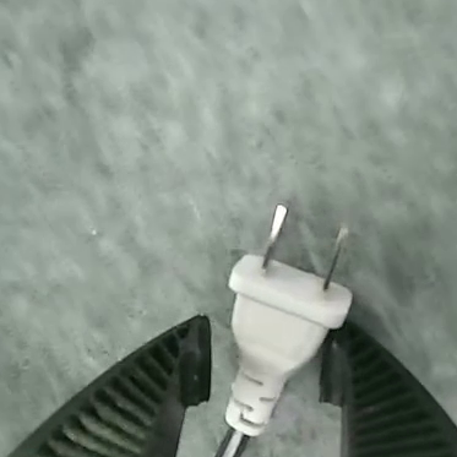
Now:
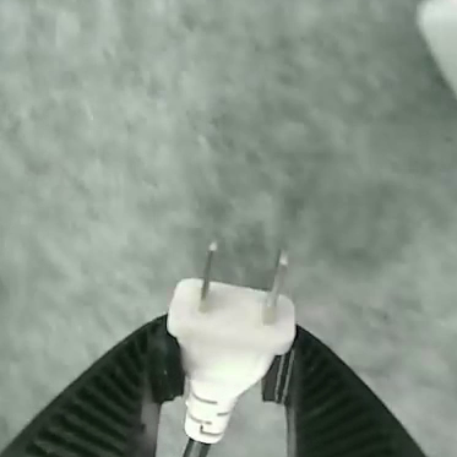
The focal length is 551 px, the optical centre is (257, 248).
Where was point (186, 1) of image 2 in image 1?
[276, 100]
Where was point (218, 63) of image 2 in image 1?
[308, 153]
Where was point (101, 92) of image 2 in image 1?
[198, 193]
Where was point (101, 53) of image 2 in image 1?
[199, 156]
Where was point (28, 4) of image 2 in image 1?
[136, 120]
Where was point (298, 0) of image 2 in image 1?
[382, 85]
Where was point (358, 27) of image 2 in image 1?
[446, 102]
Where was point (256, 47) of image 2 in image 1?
[345, 133]
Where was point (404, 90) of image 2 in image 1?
out of view
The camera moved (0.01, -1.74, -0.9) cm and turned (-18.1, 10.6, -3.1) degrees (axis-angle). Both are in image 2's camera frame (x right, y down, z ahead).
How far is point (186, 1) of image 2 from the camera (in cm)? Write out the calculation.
Same point in image 1: (276, 100)
Lens distortion: small
Without the rotation = (276, 100) rotated by (18.1, -10.6, 3.1) degrees = (182, -116)
Disparity in y = -116 - 1 = -117 px
Pixels from centre = -116 - 248 = -364 px
Depth = (focal length * move down - pixels from centre * move ahead) / disparity = (551 * (-1.74) - (-364) * (-0.9)) / (-117) = (-958.74 - 327.6) / (-117) = -1286.34 / (-117) = 11.0 cm
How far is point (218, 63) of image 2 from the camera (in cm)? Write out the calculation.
Same point in image 1: (308, 153)
Lens distortion: small
Without the rotation = (308, 153) rotated by (18.1, -10.6, 3.1) degrees = (216, -43)
Disparity in y = -43 - 63 = -106 px
Pixels from centre = -43 - 248 = -291 px
Depth = (focal length * move down - pixels from centre * move ahead) / disparity = (551 * (-1.74) - (-291) * (-0.9)) / (-106) = (-958.74 - 261.9) / (-106) = -1220.64 / (-106) = 11.5 cm
